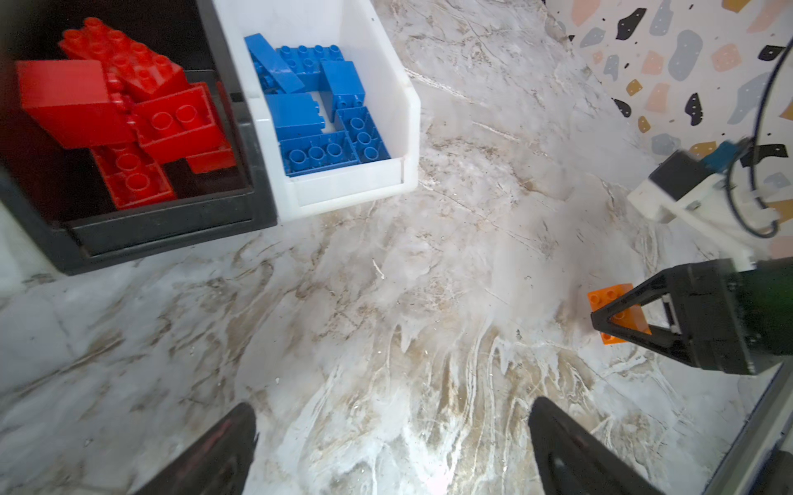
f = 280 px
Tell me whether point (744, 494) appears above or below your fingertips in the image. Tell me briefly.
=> Point (744, 494) appears below the fingertips in the image.
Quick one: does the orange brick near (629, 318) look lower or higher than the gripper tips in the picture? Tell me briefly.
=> The orange brick near (629, 318) is higher in the picture.
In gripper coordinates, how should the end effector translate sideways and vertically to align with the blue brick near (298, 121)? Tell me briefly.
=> Go 73 mm left and 81 mm up.
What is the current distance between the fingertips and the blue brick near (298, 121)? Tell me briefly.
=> I'd put it at 220 mm.
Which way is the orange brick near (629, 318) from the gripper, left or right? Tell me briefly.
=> That's right.
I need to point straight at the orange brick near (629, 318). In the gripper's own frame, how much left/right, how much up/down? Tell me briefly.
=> Go 222 mm right and 72 mm down.
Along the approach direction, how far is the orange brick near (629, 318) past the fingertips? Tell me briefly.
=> 142 mm in the pointing direction.
